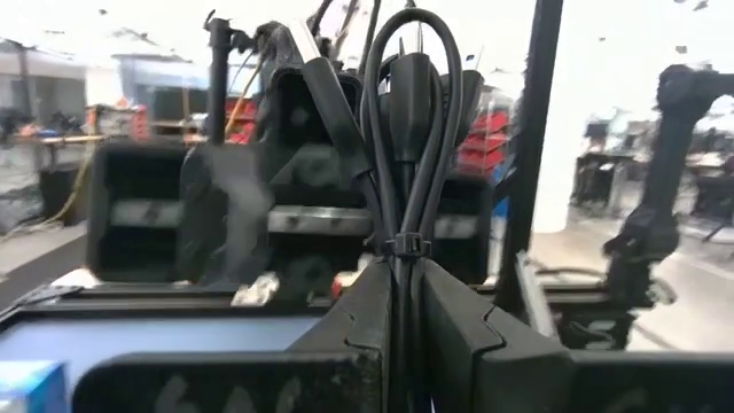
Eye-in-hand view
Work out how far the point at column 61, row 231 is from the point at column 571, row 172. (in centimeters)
That's roughly 506.6 centimeters.
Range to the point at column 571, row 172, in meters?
4.006 meters, roughly.
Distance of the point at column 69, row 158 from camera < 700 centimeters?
yes
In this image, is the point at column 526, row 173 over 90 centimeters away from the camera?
no
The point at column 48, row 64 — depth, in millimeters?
About 4137 millimeters.
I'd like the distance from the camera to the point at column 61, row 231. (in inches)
Maybe 131.0 inches.
